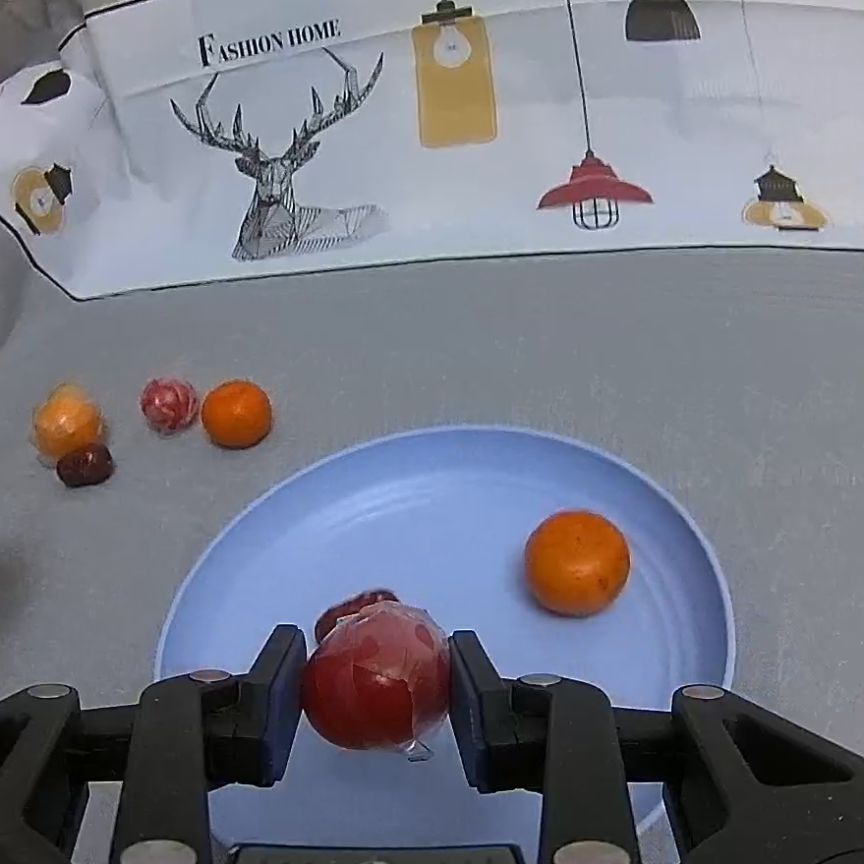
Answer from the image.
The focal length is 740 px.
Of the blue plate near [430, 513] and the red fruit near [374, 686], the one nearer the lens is the red fruit.
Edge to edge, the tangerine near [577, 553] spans 3.8 centimetres.
